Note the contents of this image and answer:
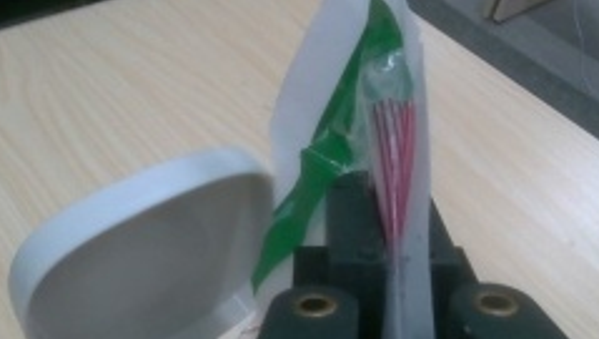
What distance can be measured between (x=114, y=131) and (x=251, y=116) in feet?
0.320

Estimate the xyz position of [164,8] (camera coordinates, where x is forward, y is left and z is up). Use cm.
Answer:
(48.6, 11.8, 14.1)

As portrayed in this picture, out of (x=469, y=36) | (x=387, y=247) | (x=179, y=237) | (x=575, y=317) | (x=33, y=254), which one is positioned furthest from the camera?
(x=469, y=36)

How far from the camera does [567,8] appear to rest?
6.517 feet

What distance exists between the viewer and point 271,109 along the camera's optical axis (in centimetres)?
41.7

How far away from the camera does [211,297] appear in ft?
0.568

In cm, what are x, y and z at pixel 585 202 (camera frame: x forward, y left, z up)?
(38.9, -20.9, -2.4)

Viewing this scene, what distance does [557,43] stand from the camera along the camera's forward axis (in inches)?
71.72

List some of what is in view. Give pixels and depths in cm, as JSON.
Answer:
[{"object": "lid", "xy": [141, 264], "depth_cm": 13.9}]

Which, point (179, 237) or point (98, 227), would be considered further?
point (179, 237)

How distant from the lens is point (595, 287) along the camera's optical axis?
13.37 inches

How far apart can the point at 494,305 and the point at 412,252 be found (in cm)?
1.5

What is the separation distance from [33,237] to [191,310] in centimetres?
6.3

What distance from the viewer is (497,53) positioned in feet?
5.723

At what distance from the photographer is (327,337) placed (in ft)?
0.211

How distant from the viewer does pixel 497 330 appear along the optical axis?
6.4 cm

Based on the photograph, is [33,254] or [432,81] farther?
[432,81]

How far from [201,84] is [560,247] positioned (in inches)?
11.23
